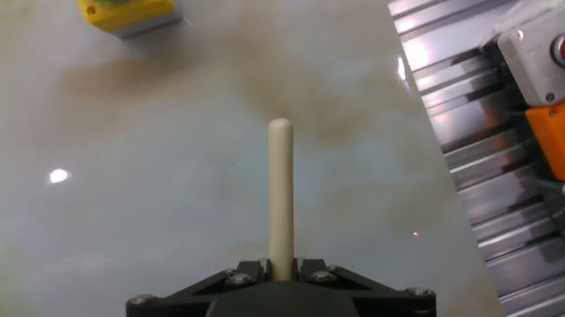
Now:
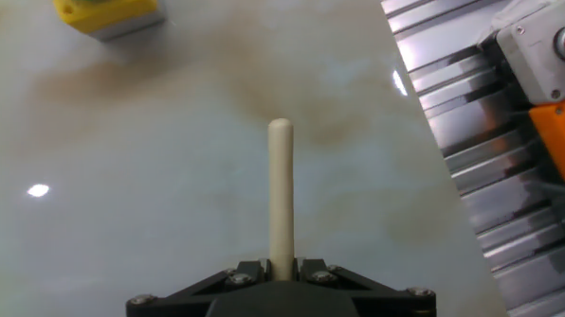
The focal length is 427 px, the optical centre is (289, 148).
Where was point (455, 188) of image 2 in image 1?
[453, 183]
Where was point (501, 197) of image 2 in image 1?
[497, 192]
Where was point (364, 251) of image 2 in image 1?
[366, 240]
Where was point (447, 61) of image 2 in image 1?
[451, 62]
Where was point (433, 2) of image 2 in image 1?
[438, 5]
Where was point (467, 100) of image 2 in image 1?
[469, 100]
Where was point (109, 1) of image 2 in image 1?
[131, 4]
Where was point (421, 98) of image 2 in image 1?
[424, 97]
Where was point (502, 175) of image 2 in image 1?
[499, 171]
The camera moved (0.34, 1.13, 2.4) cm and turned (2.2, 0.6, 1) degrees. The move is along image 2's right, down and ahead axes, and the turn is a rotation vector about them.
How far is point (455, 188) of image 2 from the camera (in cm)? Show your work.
In image 1: (453, 183)
Lens distortion: small
Corrected for the turn = (453, 183) rotated by (-2.2, -0.6, -1) degrees = (449, 197)
Disparity in y = 197 - 188 = 9 px, too small to triangulate
Depth ~ 41.1 cm
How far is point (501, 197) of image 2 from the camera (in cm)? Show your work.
In image 1: (497, 192)
Lens distortion: small
Corrected for the turn = (497, 192) rotated by (-2.2, -0.6, -1) degrees = (493, 205)
Disparity in x = 493 - 501 = -8 px, too small to triangulate
Depth ~ 41.5 cm
